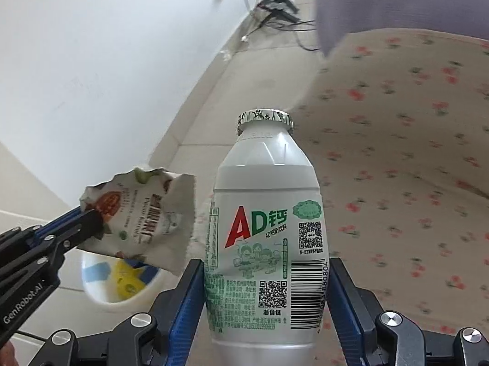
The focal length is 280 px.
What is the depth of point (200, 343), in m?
0.23
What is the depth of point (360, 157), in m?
0.30
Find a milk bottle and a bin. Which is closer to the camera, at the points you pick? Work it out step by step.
Milk bottle: at (267, 261), depth ≈ 9.7 cm
Bin: at (117, 284), depth ≈ 35.7 cm
Depths: 9.7 < 35.7
Closer to the camera: milk bottle
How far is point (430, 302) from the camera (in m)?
0.20
